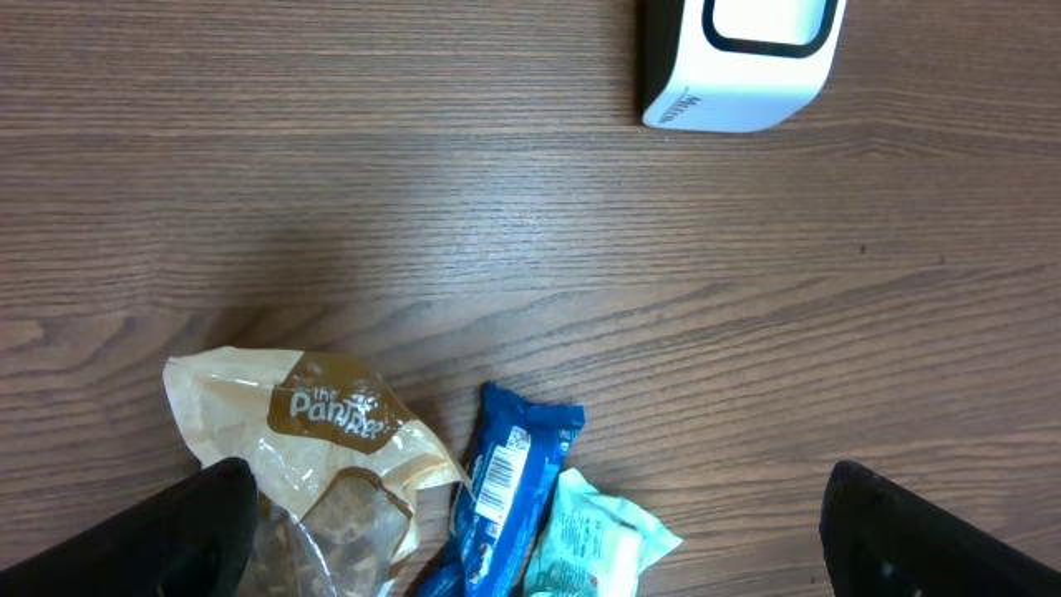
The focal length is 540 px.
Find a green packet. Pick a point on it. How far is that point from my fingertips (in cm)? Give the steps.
Where the fingertips would meet: pixel (527, 491), depth ≈ 9.5 cm
Green packet: pixel (605, 539), depth ≈ 28.6 cm
Ahead = object depth - fingertip depth = 28.6 - 9.5 = 19.1 cm
Right of the fingertips ≈ 4.0 cm
Down from the fingertips ≈ 9.4 cm
Straight-line distance = √(ahead² + right² + down²) = √(19.1² + 4.0² + 9.4²) = 21.7 cm
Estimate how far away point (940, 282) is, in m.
0.376
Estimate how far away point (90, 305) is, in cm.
26.6
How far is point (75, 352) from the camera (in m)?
0.266
